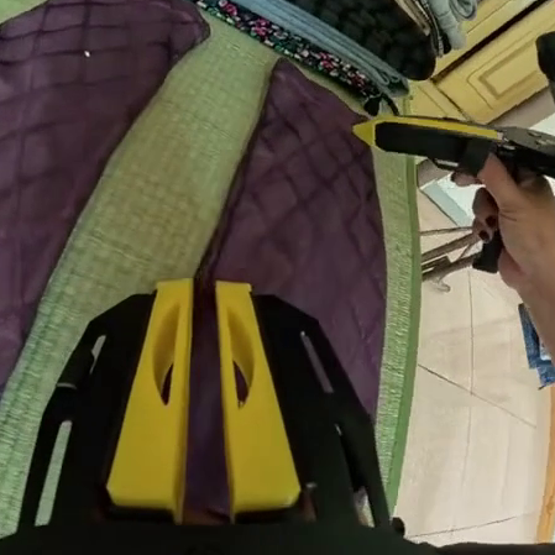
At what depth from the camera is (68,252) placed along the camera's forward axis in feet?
0.441

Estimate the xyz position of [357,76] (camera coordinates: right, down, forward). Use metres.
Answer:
(0.072, -0.165, 0.262)

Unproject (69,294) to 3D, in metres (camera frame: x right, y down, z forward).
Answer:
(-0.087, 0.007, 0.129)

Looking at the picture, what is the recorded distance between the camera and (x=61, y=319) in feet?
0.408

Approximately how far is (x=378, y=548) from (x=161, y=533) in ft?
0.123

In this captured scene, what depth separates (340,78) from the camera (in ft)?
0.892

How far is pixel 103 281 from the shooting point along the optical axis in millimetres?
140

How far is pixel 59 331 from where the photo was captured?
123 mm

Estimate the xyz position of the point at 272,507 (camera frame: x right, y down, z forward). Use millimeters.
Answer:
(1, 45, 60)

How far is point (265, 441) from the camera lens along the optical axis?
7.1 centimetres

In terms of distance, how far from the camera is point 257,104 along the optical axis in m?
0.220

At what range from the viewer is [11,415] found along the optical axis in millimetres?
102

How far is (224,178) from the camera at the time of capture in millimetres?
190

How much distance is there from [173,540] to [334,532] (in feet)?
0.090
